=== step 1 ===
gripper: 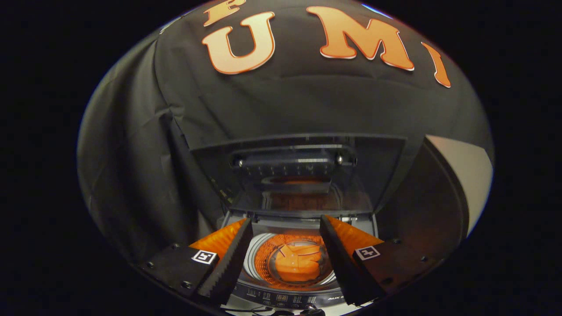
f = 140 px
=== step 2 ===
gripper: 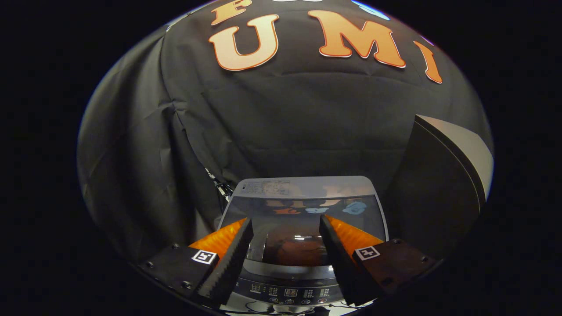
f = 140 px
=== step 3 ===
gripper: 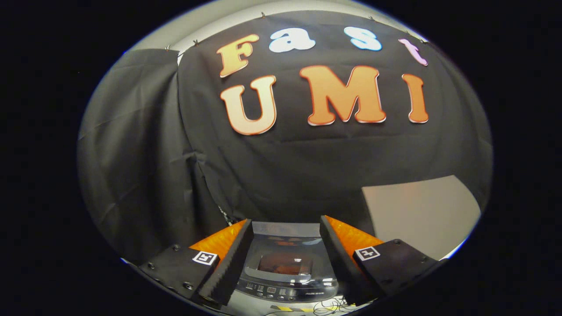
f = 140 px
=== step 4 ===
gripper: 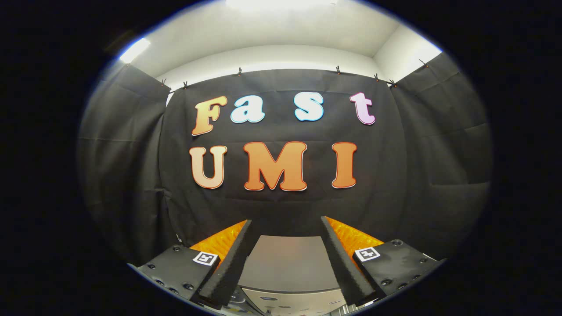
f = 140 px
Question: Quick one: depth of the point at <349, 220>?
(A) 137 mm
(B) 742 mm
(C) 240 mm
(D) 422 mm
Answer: (B) 742 mm

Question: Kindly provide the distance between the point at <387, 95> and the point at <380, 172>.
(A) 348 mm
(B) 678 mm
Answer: (B) 678 mm

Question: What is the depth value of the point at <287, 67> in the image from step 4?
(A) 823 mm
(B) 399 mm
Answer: (A) 823 mm

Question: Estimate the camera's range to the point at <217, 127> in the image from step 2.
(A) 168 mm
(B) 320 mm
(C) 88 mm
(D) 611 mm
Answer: (D) 611 mm

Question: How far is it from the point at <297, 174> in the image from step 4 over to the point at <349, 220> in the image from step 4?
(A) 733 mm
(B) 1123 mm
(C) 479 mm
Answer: (C) 479 mm

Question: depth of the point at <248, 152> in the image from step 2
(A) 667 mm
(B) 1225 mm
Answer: (A) 667 mm

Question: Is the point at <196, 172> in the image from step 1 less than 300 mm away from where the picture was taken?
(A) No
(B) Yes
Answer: (A) No

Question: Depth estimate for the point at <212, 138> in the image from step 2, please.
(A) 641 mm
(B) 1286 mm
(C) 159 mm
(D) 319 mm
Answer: (A) 641 mm

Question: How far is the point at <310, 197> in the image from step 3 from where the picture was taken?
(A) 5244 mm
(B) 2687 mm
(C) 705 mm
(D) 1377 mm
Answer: (C) 705 mm

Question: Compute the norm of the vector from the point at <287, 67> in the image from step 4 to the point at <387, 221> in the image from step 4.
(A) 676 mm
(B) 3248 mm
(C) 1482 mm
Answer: (C) 1482 mm

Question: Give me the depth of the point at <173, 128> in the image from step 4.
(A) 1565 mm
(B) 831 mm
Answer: (B) 831 mm

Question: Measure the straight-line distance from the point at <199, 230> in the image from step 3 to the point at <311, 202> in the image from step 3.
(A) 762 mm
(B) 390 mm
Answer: (A) 762 mm

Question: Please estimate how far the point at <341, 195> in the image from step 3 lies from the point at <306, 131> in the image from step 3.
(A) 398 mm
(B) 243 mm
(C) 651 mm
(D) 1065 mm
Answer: (A) 398 mm

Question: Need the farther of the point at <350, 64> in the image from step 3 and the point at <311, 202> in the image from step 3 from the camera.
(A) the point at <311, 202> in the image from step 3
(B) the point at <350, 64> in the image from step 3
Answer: (A) the point at <311, 202> in the image from step 3

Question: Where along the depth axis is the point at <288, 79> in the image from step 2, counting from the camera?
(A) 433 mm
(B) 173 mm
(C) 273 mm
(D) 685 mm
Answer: (A) 433 mm

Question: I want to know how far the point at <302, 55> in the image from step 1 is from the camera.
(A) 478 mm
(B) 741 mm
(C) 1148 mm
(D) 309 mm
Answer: (D) 309 mm

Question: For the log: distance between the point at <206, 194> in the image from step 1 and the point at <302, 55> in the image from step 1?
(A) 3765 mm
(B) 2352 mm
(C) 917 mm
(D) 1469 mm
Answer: (C) 917 mm

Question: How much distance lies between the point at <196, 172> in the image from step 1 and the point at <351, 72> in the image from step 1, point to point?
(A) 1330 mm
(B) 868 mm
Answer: (B) 868 mm

